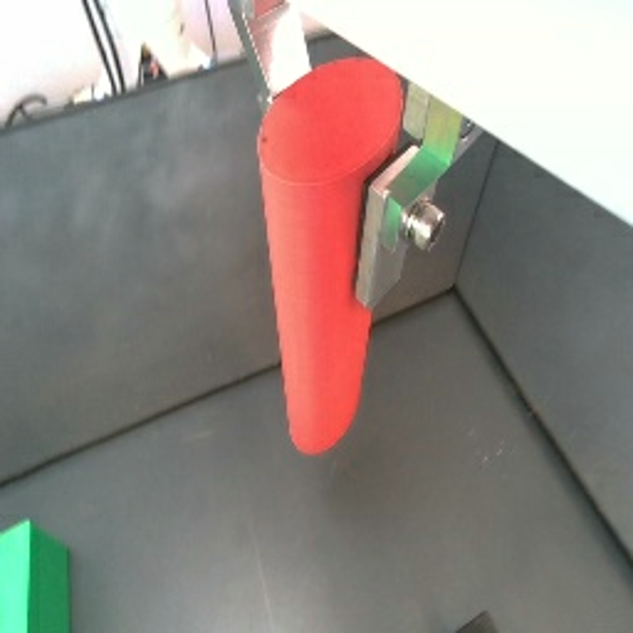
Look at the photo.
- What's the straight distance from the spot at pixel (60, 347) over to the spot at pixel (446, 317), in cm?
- approximately 36.1 cm
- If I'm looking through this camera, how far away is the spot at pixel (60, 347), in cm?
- approximately 33.1 cm
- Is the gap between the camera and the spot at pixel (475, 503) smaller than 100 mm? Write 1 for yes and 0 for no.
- 0
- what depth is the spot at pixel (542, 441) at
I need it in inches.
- approximately 12.8 in
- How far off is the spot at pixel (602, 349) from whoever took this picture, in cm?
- approximately 29.9 cm
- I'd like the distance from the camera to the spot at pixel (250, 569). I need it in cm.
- approximately 29.1 cm
